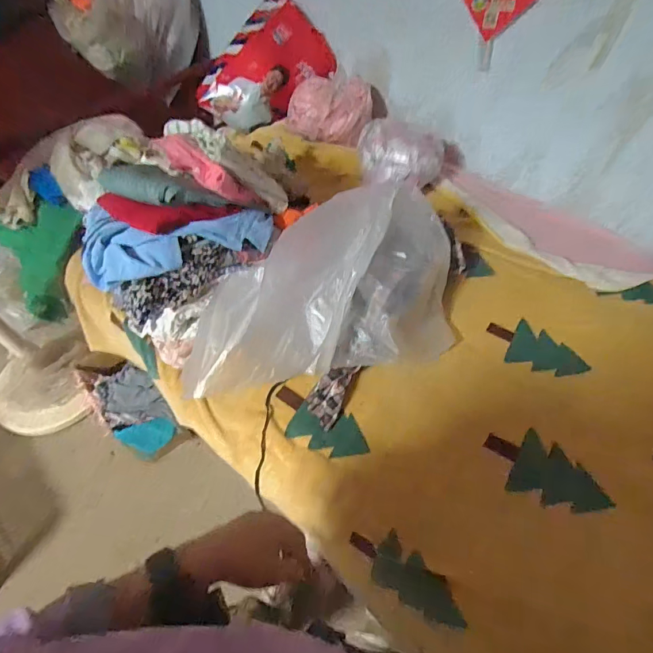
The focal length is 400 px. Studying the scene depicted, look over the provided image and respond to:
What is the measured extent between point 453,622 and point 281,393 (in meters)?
0.468

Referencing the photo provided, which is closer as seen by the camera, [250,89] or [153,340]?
[153,340]

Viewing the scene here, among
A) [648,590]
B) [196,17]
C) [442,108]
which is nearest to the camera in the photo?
[648,590]

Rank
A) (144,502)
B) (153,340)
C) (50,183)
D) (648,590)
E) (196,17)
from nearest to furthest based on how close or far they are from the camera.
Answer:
(648,590), (153,340), (50,183), (144,502), (196,17)

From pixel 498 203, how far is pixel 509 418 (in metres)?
0.757

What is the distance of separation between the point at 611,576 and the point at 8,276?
1.918 meters

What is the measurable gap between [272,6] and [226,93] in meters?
0.289

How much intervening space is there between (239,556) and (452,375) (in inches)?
21.65

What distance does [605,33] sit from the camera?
87.3cm

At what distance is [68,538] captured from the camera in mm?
1254

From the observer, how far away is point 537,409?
0.772 meters

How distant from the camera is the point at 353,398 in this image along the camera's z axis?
2.613 feet

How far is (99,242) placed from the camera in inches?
29.40

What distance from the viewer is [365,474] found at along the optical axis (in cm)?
73.9

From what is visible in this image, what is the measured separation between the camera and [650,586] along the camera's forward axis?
571 mm

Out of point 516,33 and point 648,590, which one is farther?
point 516,33

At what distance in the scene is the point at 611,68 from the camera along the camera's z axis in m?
0.900

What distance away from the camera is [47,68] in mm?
1497

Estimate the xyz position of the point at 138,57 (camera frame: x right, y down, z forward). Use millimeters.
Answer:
(-697, -1000, 1483)

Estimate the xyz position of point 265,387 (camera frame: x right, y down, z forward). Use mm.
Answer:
(-124, 124, 811)

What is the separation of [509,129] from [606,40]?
27.5 centimetres

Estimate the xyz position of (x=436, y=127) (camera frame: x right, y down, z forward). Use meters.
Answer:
(0.338, -0.615, 1.233)

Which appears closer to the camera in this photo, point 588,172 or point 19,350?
point 588,172
